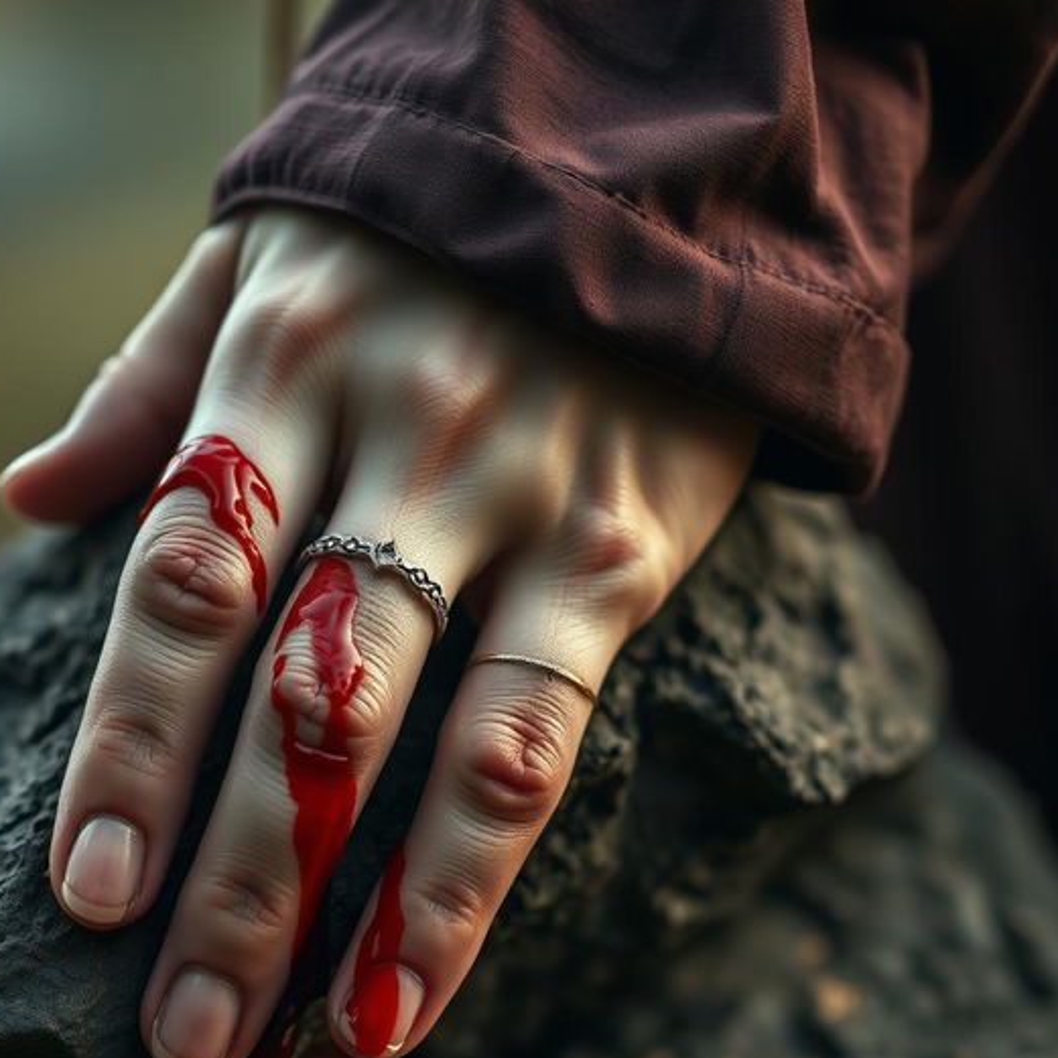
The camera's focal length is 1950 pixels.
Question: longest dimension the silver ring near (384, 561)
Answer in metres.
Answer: about 0.020 metres

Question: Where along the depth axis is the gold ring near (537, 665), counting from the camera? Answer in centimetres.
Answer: about 27.3 centimetres

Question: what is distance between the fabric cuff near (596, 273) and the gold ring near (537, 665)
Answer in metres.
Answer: about 0.055 metres

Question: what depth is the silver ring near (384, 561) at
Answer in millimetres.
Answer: about 268 millimetres

